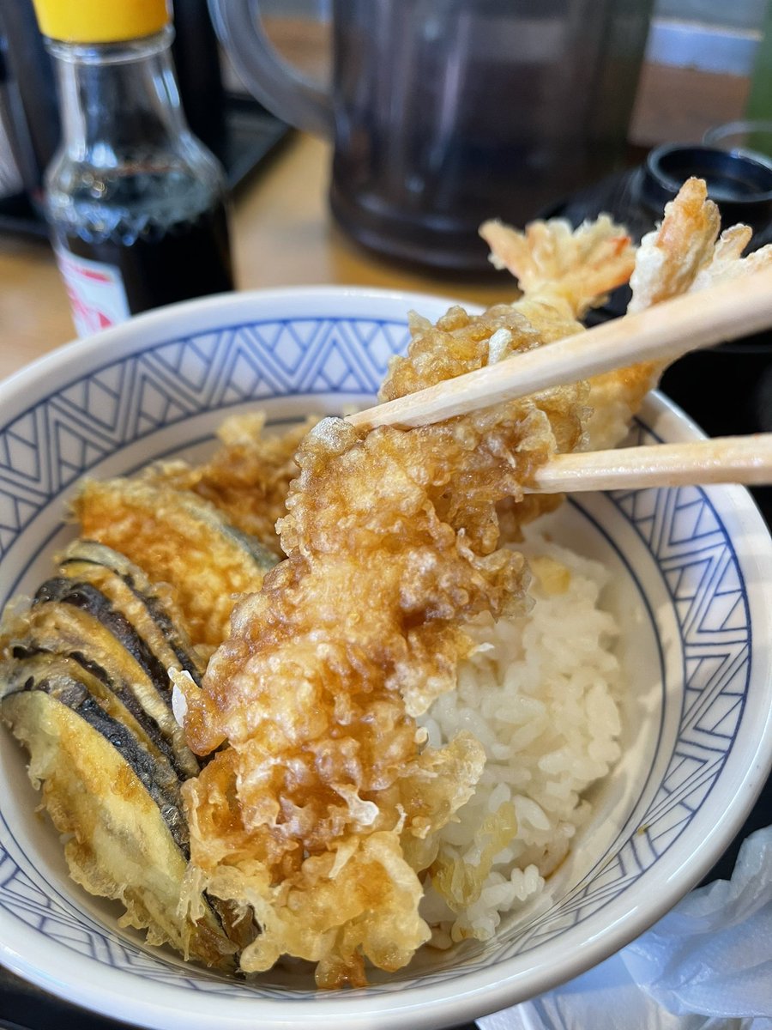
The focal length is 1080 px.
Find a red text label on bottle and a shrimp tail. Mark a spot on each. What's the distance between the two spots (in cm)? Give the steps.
Red text label on bottle: pixel (93, 292), depth ≈ 31.8 cm
Shrimp tail: pixel (564, 259), depth ≈ 27.1 cm
Gap across the image ≈ 13.1 cm
Depth gap = 31.8 - 27.1 = 4.7 cm
Straight-line distance = sqrt(gap across the image^2 + depth gap^2) = sqrt(13.1^2 + 4.7^2) = 13.9 cm
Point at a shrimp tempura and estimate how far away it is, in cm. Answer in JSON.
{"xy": [366, 663], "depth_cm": 20.9}
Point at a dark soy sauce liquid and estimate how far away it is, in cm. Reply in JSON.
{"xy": [165, 259], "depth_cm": 31.8}
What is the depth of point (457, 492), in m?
0.221
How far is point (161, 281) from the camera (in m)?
0.321
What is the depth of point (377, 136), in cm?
36.8
